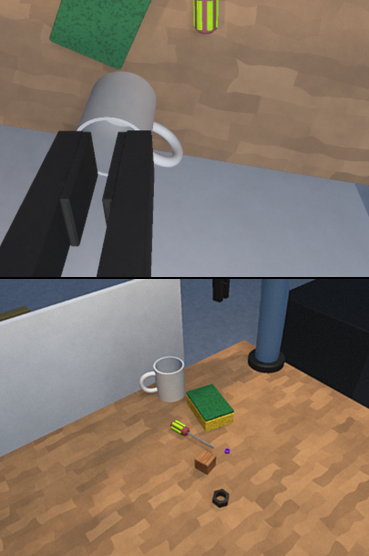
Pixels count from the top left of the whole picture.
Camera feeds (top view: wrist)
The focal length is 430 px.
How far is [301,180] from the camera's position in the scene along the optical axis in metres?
0.97

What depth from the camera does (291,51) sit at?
15.49 inches

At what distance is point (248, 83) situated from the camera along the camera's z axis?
415 millimetres

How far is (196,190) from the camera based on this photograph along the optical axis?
879 mm

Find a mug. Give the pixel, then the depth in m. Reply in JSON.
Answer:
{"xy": [129, 108], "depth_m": 0.366}

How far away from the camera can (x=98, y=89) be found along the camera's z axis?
39.5 centimetres
